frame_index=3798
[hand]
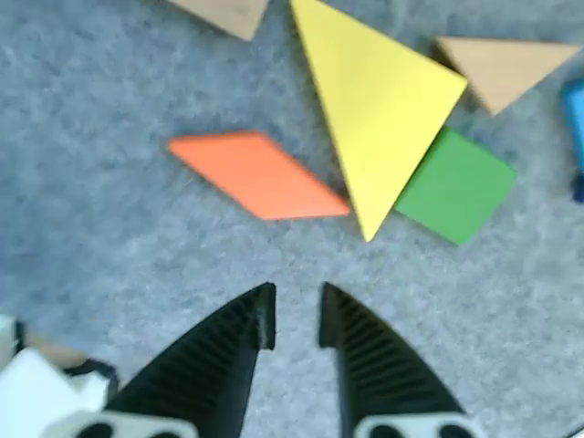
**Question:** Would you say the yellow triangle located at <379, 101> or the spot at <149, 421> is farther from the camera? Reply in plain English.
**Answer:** The yellow triangle located at <379, 101>, by depth.

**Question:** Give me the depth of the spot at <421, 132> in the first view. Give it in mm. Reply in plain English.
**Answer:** 149 mm from the camera.

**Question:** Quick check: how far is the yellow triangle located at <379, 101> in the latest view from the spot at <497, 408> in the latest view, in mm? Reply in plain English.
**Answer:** Estimated: 171 mm.

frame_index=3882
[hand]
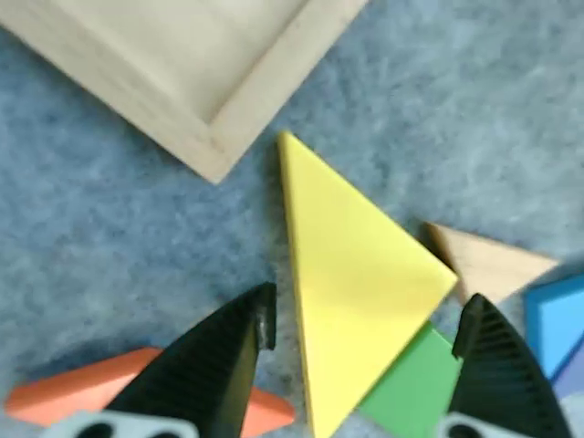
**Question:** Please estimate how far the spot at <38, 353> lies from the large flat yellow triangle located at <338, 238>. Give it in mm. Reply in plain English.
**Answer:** 81 mm

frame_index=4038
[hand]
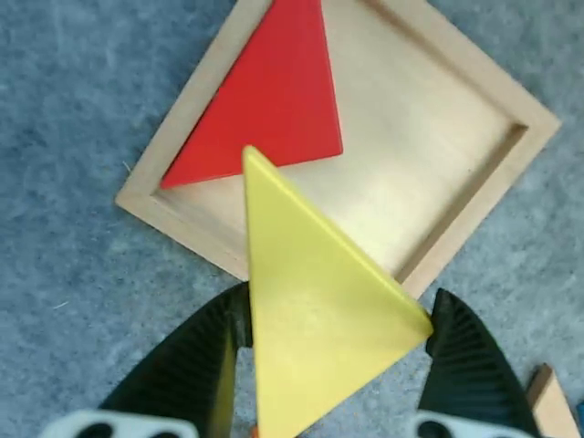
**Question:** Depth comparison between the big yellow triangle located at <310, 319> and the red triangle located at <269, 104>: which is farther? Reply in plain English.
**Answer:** My answer is the red triangle.

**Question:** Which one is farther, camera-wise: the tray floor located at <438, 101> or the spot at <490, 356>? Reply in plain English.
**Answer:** That's the tray floor located at <438, 101>.

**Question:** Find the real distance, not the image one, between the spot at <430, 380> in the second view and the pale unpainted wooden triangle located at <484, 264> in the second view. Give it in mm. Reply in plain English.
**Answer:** My estimate is 41 mm.

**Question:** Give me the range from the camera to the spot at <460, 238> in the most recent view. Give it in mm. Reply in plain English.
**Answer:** Looks like 165 mm.

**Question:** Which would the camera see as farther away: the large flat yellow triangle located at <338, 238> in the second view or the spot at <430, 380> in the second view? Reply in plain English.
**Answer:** The spot at <430, 380> in the second view lies farther out.

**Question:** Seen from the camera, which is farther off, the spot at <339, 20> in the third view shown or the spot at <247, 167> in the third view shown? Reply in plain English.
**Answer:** The spot at <339, 20> in the third view shown is the more distant one.

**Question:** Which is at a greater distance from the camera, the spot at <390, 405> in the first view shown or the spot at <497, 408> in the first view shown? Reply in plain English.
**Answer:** Looks like the spot at <497, 408> in the first view shown.

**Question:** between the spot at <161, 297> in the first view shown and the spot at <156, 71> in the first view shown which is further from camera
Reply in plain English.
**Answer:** The spot at <161, 297> in the first view shown is the farther one.

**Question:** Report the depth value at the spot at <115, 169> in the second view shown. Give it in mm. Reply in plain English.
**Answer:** That's 97 mm.

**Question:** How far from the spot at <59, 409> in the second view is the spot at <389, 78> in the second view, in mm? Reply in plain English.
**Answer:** About 117 mm.

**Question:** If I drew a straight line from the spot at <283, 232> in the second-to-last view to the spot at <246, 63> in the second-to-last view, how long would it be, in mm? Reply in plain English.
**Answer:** Somewhere around 44 mm.

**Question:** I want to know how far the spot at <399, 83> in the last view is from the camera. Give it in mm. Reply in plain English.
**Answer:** About 153 mm from the camera.

